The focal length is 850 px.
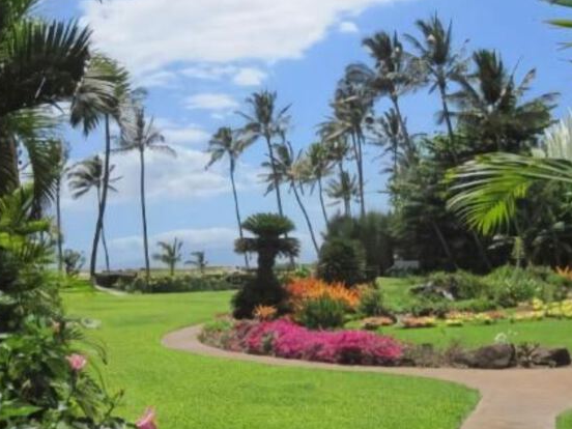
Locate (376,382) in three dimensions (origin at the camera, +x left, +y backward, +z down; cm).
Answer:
(-108, -1017, 201)

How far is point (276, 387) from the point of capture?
9.86 metres

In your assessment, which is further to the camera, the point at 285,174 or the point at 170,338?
the point at 285,174

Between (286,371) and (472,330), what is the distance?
6.43m

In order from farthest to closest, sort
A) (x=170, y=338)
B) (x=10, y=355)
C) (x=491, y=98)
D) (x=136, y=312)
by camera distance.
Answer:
(x=491, y=98), (x=136, y=312), (x=170, y=338), (x=10, y=355)

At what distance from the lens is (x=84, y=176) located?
67.1 meters

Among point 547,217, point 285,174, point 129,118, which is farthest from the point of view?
point 285,174

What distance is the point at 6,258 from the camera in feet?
17.6

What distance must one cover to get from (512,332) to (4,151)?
1096cm

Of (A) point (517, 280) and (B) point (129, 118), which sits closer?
(B) point (129, 118)

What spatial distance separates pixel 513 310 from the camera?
20614mm

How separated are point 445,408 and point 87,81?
15.2 feet

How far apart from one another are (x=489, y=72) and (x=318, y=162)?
2477 centimetres

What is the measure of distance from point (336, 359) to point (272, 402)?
3843mm

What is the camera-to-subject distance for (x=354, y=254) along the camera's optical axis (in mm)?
24729

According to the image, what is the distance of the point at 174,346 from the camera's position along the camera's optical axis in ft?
49.0

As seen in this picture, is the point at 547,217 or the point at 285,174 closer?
the point at 547,217

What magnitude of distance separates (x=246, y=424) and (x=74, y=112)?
127 inches

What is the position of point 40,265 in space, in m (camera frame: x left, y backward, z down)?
(1.68, -5.76, 0.35)

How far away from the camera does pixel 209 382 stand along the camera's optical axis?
1028 cm

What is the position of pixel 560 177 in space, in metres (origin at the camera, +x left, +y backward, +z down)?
(-0.85, -2.67, -0.11)

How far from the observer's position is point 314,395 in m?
9.30

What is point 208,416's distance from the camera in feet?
26.3
